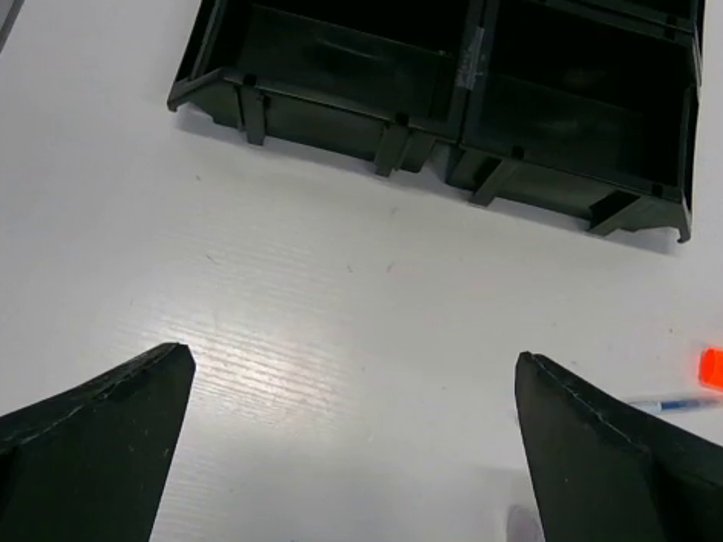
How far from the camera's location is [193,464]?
0.36 m

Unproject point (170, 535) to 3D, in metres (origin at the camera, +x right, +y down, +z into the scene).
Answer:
(-0.112, 0.156, 0.349)

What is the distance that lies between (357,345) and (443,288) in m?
0.07

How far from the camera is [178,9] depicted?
43.6 cm

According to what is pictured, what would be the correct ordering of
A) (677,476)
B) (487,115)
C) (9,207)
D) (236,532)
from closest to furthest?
1. (677,476)
2. (236,532)
3. (9,207)
4. (487,115)

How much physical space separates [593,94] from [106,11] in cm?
35.7

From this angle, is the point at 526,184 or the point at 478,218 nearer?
the point at 526,184

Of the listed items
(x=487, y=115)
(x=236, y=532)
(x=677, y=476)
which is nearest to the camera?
(x=677, y=476)

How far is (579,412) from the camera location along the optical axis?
0.10 metres

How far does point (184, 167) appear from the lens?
407 mm

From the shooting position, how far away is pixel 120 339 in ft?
1.23

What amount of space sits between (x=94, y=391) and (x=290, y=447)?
274 millimetres

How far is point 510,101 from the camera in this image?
1.472 feet

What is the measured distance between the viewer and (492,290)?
1.350ft

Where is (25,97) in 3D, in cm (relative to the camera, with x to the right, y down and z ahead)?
(-22.3, -11.5, 40.6)

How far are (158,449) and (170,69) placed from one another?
35.5cm

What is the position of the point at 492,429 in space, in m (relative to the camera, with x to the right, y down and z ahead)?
(0.086, 0.104, 0.387)

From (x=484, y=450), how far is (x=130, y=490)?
0.30 metres

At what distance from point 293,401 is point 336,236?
0.11 metres

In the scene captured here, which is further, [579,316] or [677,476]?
[579,316]

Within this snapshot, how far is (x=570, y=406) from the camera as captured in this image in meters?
0.10

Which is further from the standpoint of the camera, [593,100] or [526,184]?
[593,100]

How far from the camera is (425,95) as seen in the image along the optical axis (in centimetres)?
44.0
